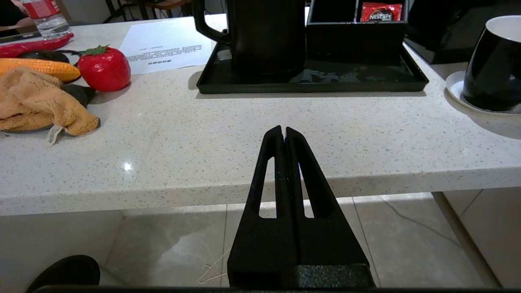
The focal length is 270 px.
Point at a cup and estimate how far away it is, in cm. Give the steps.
Pixel: (491, 64)
Edges: (491, 18), (491, 110)
Apparent size = 110 - 18 = 92 px
True size ≈ 11.6 cm
Distance = focal length * true size / apparent size = 270 * 11.6 / 92 = 34.0 cm
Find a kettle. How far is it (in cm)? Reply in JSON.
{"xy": [264, 37], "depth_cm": 41.3}
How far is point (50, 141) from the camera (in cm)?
37.3
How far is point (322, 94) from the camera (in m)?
0.41
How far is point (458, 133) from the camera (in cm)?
32.9
